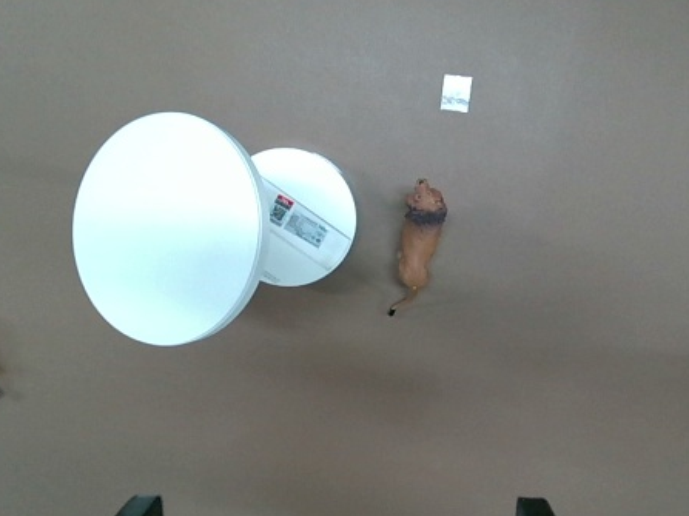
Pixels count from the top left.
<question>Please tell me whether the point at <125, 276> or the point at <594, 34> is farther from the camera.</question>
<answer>the point at <594, 34></answer>
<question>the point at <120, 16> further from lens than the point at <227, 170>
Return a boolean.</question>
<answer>true</answer>
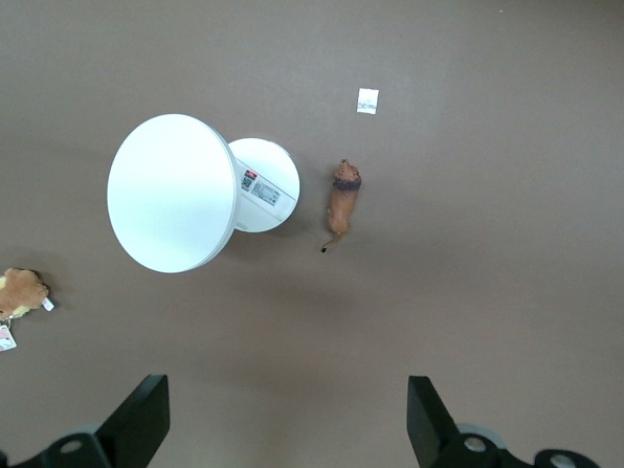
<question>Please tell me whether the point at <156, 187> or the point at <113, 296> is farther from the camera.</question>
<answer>the point at <113, 296></answer>
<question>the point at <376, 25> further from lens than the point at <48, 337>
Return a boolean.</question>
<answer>false</answer>
